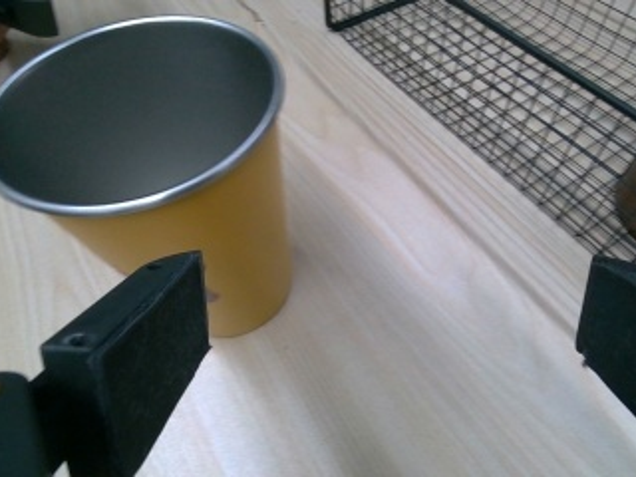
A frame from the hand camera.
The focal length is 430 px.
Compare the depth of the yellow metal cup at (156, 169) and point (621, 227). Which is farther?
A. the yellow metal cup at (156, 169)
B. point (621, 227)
B
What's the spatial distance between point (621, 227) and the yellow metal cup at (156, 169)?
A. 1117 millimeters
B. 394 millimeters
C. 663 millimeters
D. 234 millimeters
D
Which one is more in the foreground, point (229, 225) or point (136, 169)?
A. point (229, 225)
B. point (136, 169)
A
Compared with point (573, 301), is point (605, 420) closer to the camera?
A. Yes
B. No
A
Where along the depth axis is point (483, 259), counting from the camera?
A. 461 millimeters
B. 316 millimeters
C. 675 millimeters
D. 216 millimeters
D
